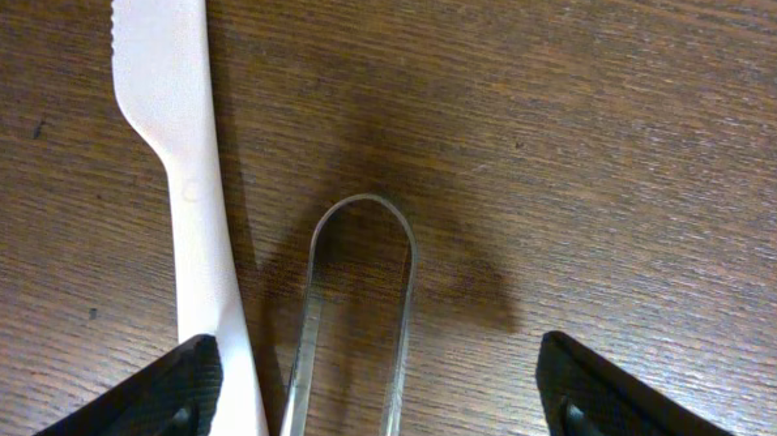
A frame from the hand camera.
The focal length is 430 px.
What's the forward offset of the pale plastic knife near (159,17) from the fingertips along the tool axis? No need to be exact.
4 cm.

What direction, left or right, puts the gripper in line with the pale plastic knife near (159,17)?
Left.

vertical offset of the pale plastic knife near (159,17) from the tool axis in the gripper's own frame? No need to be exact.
7 cm up.

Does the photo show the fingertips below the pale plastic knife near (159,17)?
Yes.

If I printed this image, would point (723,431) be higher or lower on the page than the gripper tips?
Lower.

